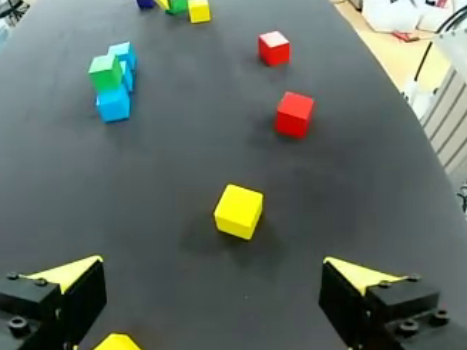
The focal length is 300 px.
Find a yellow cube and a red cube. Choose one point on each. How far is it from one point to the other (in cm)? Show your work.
Yellow cube: at (237, 214), depth ≈ 22.7 cm
Red cube: at (294, 111), depth ≈ 28.0 cm
Offset across the image ≈ 10.6 cm
Depth offset = 28.0 − 22.7 = 5.3 cm
Total distance = √(offset across the image² + depth offset²) = √(10.6² + 5.3²) = 11.9 cm
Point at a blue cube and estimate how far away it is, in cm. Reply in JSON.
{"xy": [114, 104], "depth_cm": 32.1}
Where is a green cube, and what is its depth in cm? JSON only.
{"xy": [104, 71], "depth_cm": 30.5}
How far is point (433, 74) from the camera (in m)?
1.39
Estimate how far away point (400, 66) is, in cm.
144.8
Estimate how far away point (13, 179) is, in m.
0.31
